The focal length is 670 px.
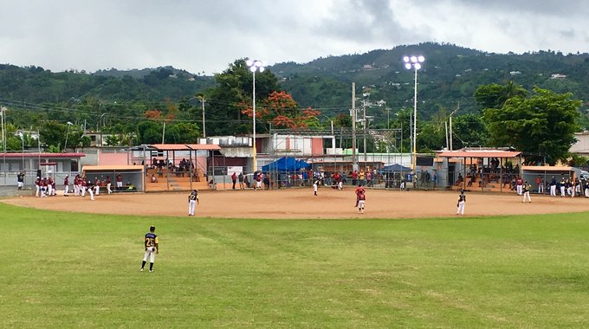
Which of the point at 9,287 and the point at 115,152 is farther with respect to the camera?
the point at 115,152

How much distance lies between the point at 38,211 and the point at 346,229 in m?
19.5

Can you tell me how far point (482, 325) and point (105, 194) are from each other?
46.8 m

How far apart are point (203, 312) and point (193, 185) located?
49.8 metres

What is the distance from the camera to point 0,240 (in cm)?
2702

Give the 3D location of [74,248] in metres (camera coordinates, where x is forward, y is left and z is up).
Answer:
(25.09, 8.29, -3.15)

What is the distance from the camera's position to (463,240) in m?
28.4

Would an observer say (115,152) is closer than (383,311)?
No

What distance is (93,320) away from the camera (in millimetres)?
14344

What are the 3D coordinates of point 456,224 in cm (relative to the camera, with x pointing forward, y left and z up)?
(3478, -849, -315)

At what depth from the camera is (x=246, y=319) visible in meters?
14.6

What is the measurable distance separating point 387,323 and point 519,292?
17.1 ft

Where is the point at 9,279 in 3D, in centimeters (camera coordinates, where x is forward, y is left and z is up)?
(1891, 811, -326)

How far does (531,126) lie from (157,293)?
5412 cm

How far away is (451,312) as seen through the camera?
15383 millimetres

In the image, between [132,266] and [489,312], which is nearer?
[489,312]

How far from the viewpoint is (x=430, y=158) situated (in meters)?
69.5

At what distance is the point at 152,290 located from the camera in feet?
57.5

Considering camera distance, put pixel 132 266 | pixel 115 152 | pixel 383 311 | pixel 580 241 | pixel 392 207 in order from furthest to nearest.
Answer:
pixel 115 152
pixel 392 207
pixel 580 241
pixel 132 266
pixel 383 311

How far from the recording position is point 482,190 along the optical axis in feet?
202

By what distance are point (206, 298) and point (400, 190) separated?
162 ft

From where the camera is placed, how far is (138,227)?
32.7m

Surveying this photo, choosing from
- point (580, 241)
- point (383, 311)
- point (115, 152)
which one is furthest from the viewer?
point (115, 152)
